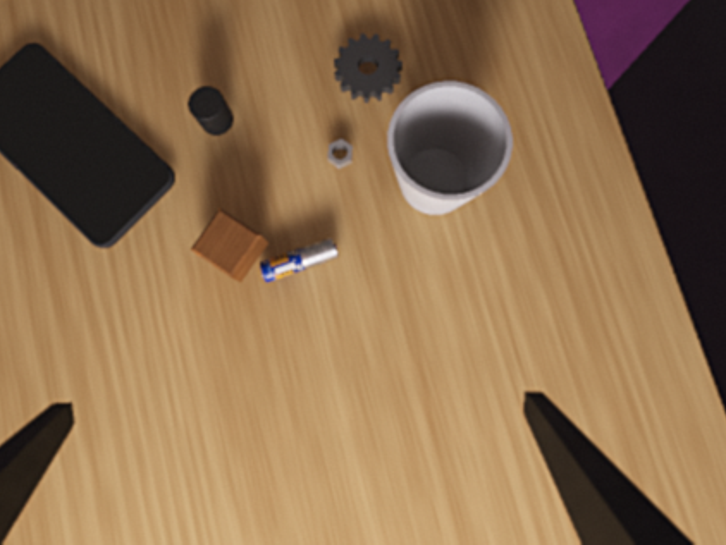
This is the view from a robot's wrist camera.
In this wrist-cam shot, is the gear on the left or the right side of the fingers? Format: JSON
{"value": "right"}
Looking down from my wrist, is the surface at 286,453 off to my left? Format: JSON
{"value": true}
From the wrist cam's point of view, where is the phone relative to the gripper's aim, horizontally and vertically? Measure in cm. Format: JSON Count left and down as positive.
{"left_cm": 17.4, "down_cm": -2.4}
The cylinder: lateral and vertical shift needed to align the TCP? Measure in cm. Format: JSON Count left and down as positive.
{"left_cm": 7.3, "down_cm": -4.8}
